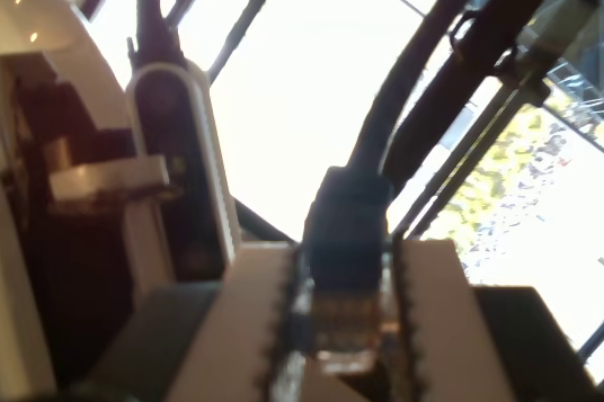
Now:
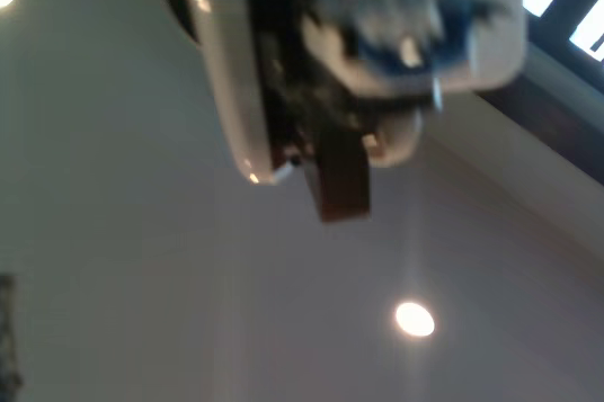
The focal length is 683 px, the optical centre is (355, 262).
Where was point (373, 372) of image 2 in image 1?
out of view
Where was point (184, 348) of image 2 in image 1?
out of view
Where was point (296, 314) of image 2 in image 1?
out of view
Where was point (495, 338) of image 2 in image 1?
out of view
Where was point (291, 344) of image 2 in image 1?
out of view
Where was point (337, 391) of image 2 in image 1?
out of view
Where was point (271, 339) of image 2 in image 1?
out of view
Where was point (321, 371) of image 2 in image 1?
out of view
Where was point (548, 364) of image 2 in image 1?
out of view
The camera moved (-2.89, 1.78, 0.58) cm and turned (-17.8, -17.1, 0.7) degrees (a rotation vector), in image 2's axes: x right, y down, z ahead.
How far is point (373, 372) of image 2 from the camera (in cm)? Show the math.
Same point in image 1: out of view, so can't triangulate
Depth by eye: about 164.4 cm
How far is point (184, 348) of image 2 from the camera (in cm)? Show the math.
Same point in image 1: out of view, so can't triangulate
Depth by eye: about 146.3 cm
